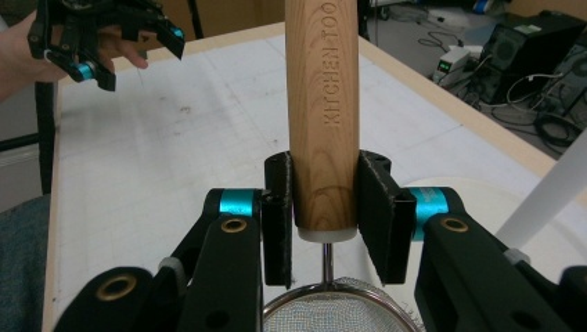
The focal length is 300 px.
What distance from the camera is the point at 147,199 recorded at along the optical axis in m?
0.333

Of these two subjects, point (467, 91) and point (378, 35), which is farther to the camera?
point (378, 35)

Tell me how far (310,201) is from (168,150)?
339 millimetres

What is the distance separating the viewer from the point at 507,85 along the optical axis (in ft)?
4.820

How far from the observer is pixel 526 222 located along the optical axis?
0.691ft

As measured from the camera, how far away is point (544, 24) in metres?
1.371

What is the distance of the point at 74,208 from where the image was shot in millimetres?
327

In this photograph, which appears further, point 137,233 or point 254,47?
point 254,47

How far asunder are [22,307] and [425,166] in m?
0.458

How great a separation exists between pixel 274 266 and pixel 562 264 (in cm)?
30.7

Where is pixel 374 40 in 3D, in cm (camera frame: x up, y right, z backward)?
(87.4, 56.9, -209.6)

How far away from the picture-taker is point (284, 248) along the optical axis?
0.075 metres

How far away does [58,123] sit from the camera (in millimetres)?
433

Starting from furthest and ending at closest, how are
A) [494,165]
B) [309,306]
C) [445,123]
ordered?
[445,123] > [494,165] > [309,306]

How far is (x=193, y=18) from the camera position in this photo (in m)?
1.777

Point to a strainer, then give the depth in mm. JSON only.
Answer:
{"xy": [321, 125], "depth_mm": 88}

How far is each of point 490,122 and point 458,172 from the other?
131 millimetres

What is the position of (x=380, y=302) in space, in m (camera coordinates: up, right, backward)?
(-0.059, 0.037, -0.128)
